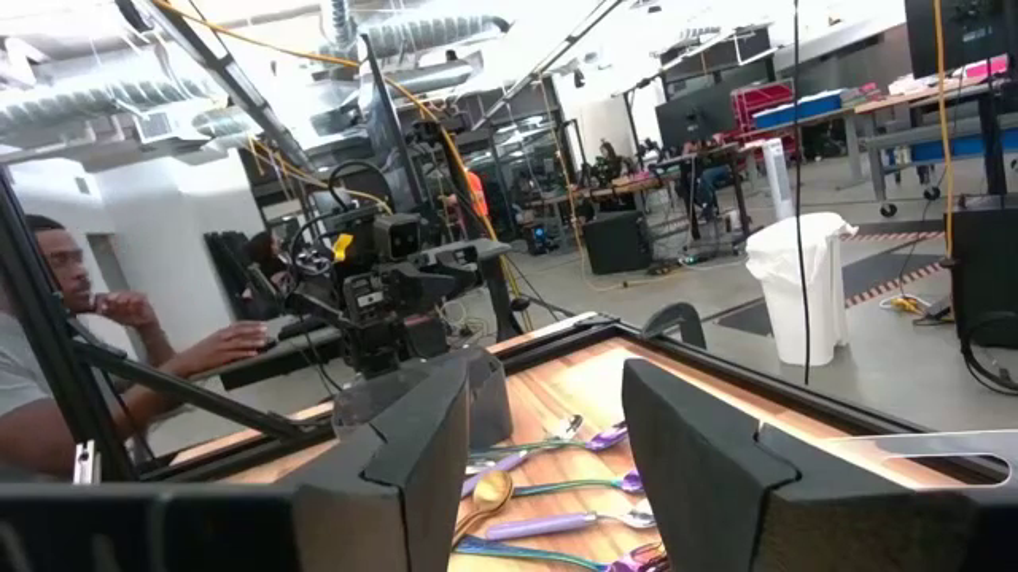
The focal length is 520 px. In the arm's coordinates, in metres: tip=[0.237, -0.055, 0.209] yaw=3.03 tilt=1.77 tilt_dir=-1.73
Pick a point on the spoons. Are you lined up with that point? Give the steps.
Spoons: pixel (552, 485)
Spot straight below the gripper: below the picture
Error right in the picture ~ -0.023 m
Error up in the picture ~ 0.340 m
Picture right, in the arm's axes = (cos(yaw), sin(yaw)) = (cos(3.03), sin(3.03)) = (-0.994, 0.111)
Picture up, in the arm's axes = (-sin(yaw), cos(yaw)) = (-0.111, -0.994)
Move = error right * picture right + error up * picture up = -0.023 * (-0.994, 0.111) + 0.340 * (-0.111, -0.994) = (-0.015, -0.341) m
Target = tip + move = (0.237, -0.055) + (-0.015, -0.341) = (0.222, -0.396) m
Distance to move = sqrt((-0.015)**2 + (-0.341)**2) = 0.341 m
Lined up (within 0.02 m)? 0.341 >= 0.02, so no
